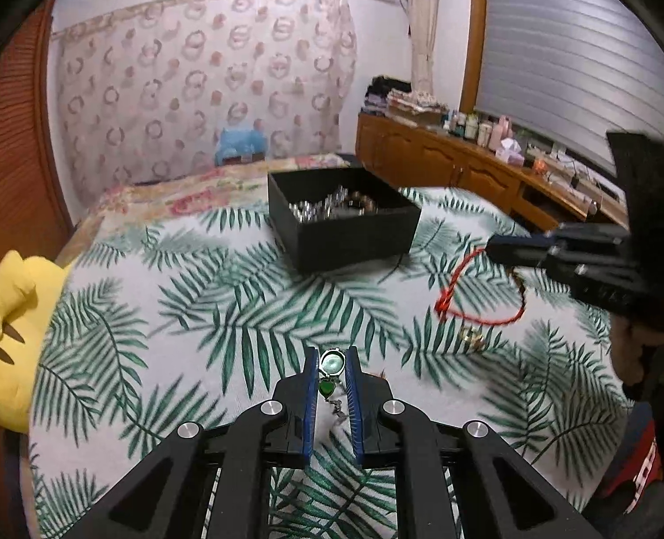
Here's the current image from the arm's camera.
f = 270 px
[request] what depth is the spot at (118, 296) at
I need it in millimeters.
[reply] 207 millimeters
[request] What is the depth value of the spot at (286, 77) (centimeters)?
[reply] 164.6 centimeters
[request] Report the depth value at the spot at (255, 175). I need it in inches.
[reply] 48.6 inches
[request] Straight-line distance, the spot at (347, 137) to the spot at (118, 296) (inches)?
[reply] 90.7 inches
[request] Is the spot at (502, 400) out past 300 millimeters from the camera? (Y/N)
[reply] N
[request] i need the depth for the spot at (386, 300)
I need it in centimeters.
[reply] 23.6 centimeters
